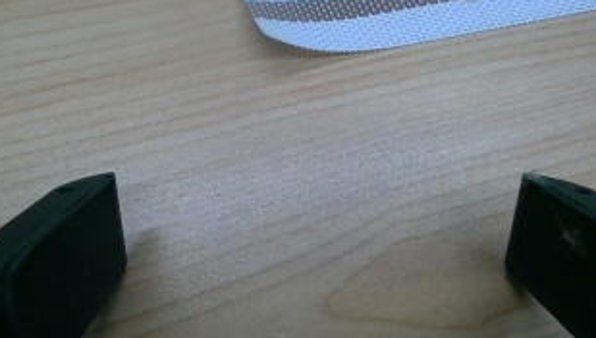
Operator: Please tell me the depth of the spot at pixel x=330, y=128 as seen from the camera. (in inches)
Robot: 4.6 in.
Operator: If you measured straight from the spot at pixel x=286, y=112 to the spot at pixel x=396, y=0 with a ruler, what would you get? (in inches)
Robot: 2.2 in.
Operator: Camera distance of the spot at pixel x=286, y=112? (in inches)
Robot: 4.6 in.
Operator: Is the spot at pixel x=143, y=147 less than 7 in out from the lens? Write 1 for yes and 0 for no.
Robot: 1
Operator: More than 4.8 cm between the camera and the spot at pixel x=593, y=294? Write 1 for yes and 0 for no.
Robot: 1
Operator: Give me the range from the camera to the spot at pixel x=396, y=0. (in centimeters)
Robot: 13.7 cm.
